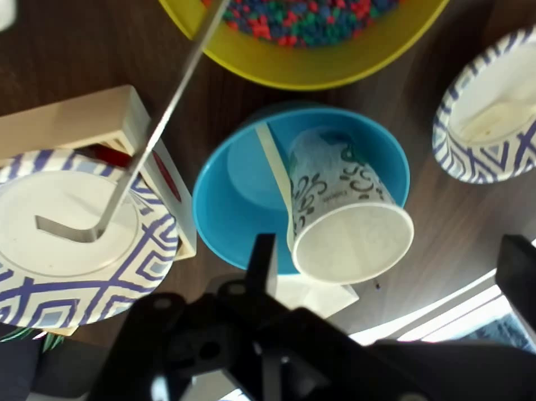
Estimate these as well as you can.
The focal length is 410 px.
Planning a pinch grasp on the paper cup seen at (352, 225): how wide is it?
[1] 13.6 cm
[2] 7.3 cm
[2]
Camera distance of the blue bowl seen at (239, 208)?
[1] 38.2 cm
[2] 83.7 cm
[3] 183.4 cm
[1]
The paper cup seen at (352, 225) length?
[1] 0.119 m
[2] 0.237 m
[1]
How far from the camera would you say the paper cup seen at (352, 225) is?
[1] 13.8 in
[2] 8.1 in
[1]
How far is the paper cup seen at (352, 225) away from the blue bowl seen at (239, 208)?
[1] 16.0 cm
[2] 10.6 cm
[2]
